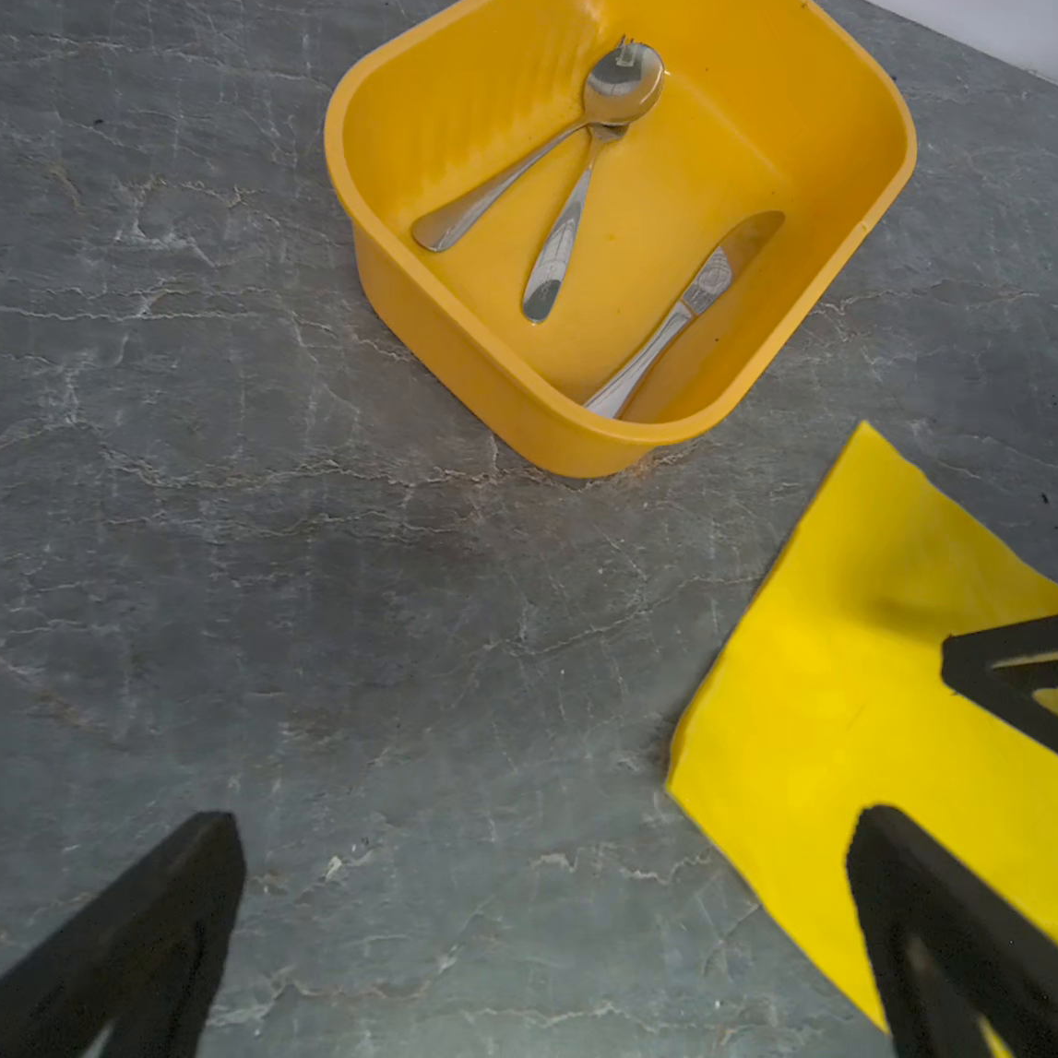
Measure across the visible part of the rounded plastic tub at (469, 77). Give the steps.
Real span ~ 16.4 cm
Edge pixels: (443, 11), (784, 344)
Apparent span = sqrt((784 - 443)**2 + (344 - 11)**2) = 477 px
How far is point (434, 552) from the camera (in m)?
0.229
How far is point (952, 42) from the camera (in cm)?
43.7
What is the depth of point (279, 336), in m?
0.240
